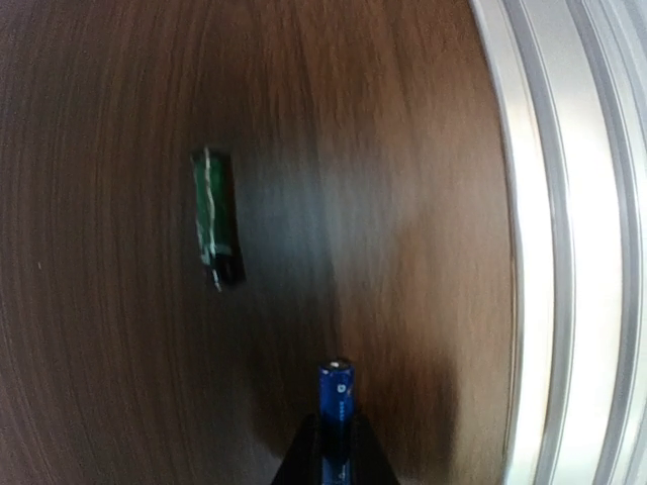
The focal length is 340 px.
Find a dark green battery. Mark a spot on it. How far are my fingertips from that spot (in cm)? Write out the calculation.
Where the fingertips would meet: pixel (335, 428), depth ≈ 9.3 cm
Dark green battery: pixel (220, 257), depth ≈ 9.7 cm
Ahead = object depth - fingertip depth = 9.7 - 9.3 = 0.4 cm
Right of the fingertips ≈ -3.4 cm
Down from the fingertips ≈ -5.2 cm
Straight-line distance = sqrt(ahead^2 + right^2 + down^2) = sqrt(0.4^2 + (-3.4)^2 + (-5.2)^2) = 6.2 cm
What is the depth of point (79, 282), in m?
0.116
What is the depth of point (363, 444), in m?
0.074
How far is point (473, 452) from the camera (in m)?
0.092
